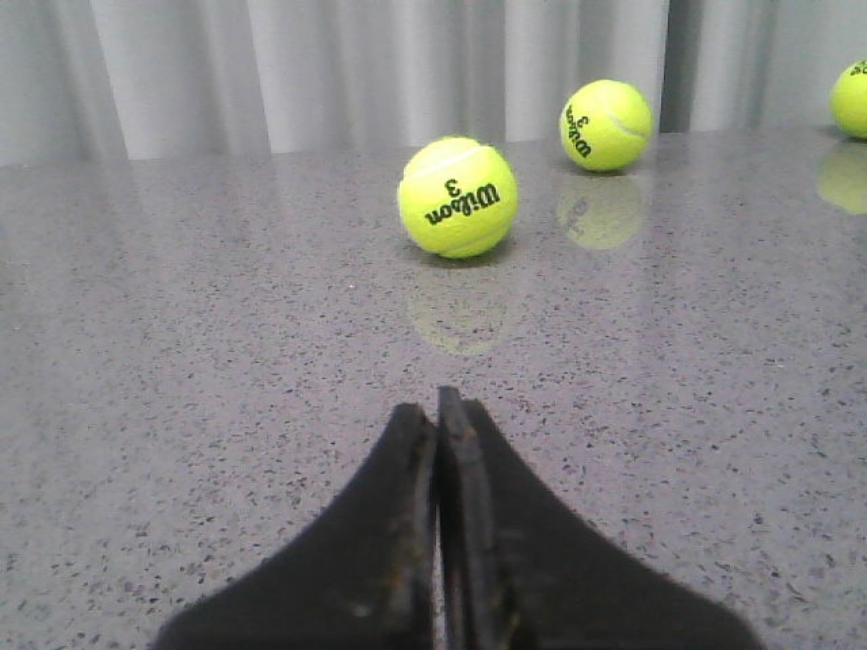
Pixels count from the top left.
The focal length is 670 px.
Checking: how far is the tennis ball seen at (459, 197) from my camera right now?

Roughly 0.333 metres.

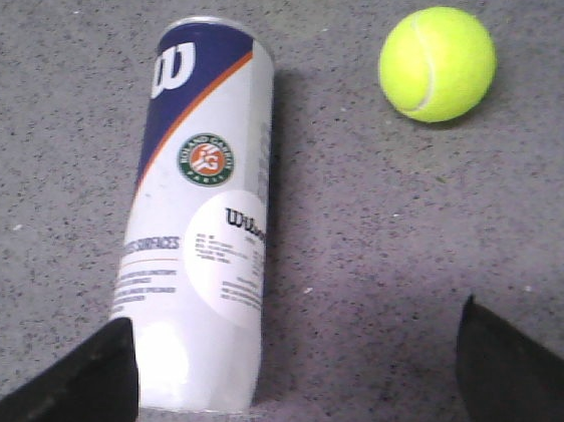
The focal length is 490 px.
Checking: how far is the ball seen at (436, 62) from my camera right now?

Roughly 0.260 metres.

